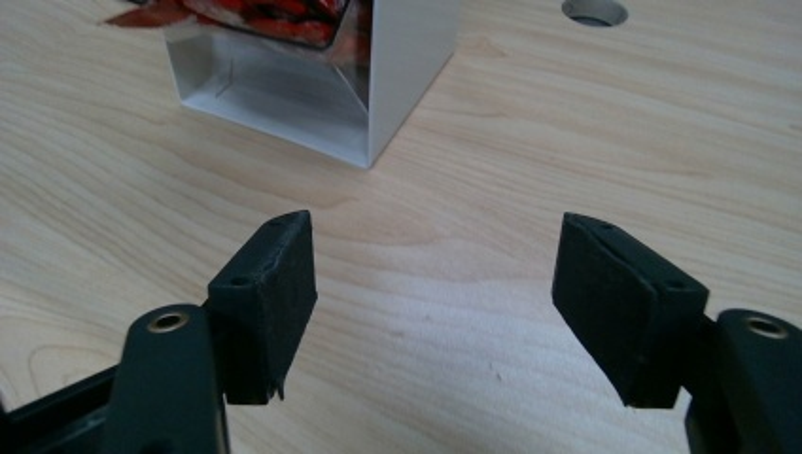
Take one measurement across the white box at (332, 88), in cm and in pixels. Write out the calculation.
Real size: about 15.3 cm
Endpoints: (191, 107), (433, 76)
Apparent size = sqrt((433 - 191)^2 + (107 - 76)^2) = 244 px
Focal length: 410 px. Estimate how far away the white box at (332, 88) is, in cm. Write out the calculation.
Depth = focal length * real size / apparent size = 410 * 15.3 / 244 = 25.7 cm
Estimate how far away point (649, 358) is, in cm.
7.1
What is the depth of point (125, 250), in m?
0.196
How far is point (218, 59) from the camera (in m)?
0.270
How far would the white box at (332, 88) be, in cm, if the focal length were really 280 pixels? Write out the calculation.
Depth = focal length * real size / apparent size = 280 * 15.3 / 244 = 17.6 cm
